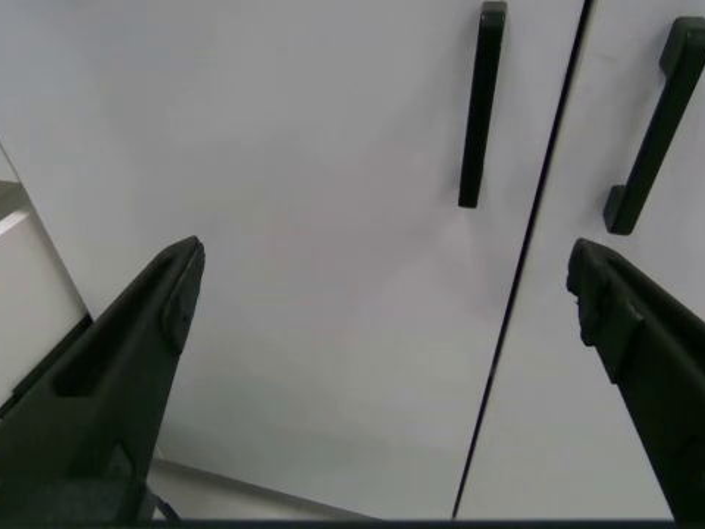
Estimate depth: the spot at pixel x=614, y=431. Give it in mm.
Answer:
368 millimeters
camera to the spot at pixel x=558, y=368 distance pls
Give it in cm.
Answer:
33.9 centimeters
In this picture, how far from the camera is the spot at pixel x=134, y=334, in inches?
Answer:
3.4 inches
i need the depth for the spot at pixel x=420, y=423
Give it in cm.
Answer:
43.0 centimeters
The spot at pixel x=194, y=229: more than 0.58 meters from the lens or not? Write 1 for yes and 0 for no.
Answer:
0
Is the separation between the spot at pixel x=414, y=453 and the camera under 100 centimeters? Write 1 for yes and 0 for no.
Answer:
1
